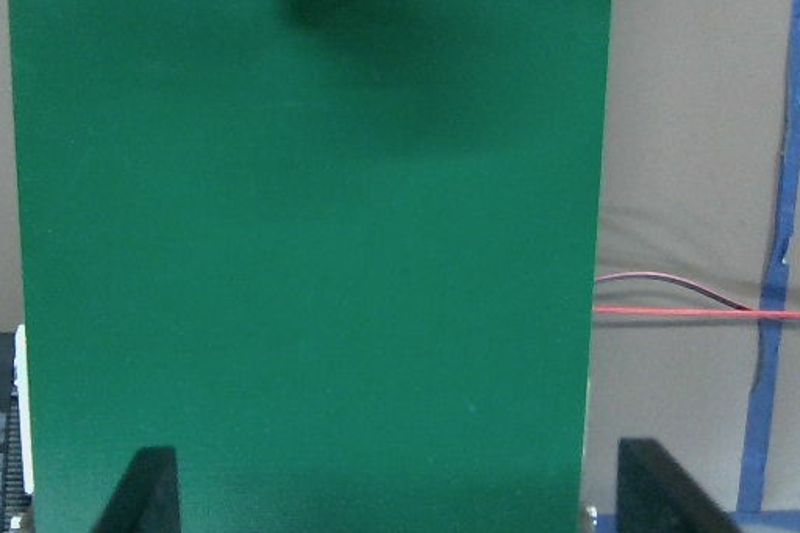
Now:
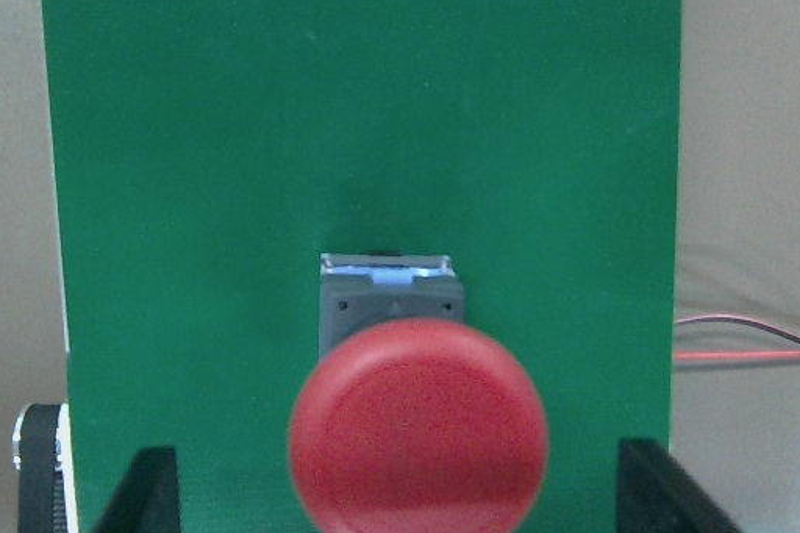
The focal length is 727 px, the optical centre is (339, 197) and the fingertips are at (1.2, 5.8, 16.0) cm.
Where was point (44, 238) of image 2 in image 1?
[6, 178]
